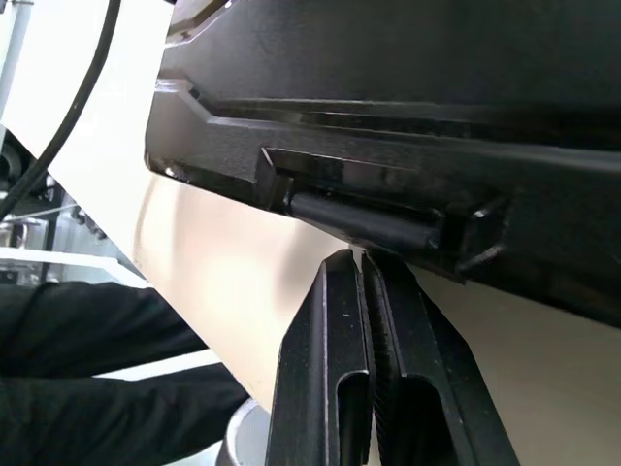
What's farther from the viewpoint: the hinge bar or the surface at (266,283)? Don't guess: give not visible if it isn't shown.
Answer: The surface at (266,283)
